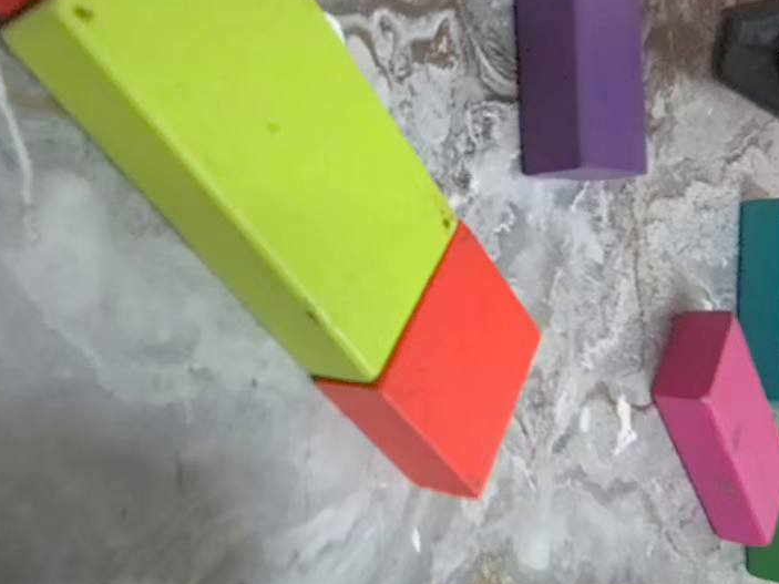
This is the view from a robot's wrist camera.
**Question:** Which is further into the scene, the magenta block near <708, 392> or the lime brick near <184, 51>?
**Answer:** The magenta block sits farther back.

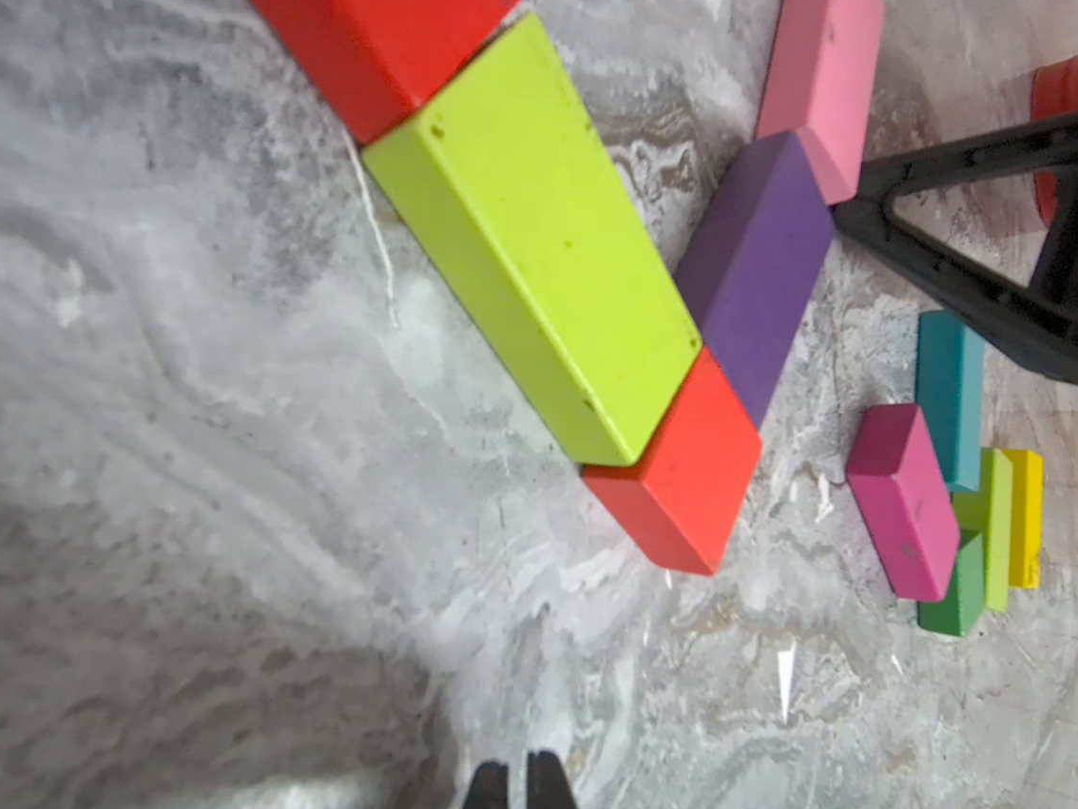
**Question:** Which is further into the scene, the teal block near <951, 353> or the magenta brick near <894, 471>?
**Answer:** The teal block sits farther back.

